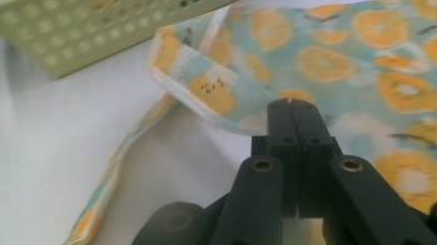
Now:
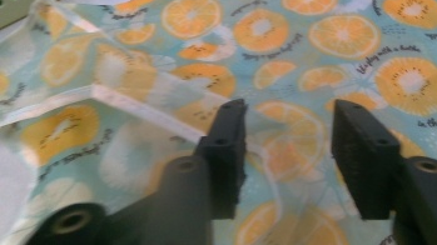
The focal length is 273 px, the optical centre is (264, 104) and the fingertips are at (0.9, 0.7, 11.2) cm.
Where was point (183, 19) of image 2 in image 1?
[371, 30]
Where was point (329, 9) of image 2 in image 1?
out of view
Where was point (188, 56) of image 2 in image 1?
[383, 65]
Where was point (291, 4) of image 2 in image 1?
out of view
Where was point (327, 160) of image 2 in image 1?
out of view
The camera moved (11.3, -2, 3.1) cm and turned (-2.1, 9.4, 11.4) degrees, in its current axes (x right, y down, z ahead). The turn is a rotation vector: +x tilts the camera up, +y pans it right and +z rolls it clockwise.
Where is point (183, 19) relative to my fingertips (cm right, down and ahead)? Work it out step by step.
Same point in image 1: (371, 30)
Lens distortion: small
Corrected for the turn = (371, 30) rotated by (2.1, -9.4, -11.4) degrees = (306, 8)
Shift in x = 306 - 183 = 123 px
Pixels from centre = 306 - 264 = 42 px
Depth = (focal length · move right - pixels from centre · move ahead) / shift = (273 · 11.3 - 42 · 3.1) / 123 = (3084.9 - 130.2) / 123 = 2954.7 / 123 = 24.0 cm
Right of the camera = (x - centre x) · depth / focal length = (183 - 264) · 24.0 / 273 = -7.1 cm
Down from the camera = (y - centre y) · depth / focal length = (19 - 104) · 24.0 / 273 = -7.5 cm
Offset = (right, down, depth) - fingertips = (-7.1, -7.5, 24.0) - (0.9, 0.7, 11.2) = (-8.0, -8.2, 12.8) cm
Between the fingers? no
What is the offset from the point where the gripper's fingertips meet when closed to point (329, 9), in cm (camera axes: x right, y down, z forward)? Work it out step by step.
Same point in image 1: out of view, so can't triangulate
Estimated depth ≈ 22.9 cm
Right of the camera = (x - centre x) · depth / focal length = (329 - 264) · 22.9 / 273 = 5.5 cm
Down from the camera = (y - centre y) · depth / focal length = (9 - 104) · 22.9 / 273 = -8.0 cm
Offset = (right, down, depth) - fingertips = (5.5, -8.0, 22.9) - (0.9, 0.7, 11.2) = (4.6, -8.7, 11.7) cm
Between the fingers? no
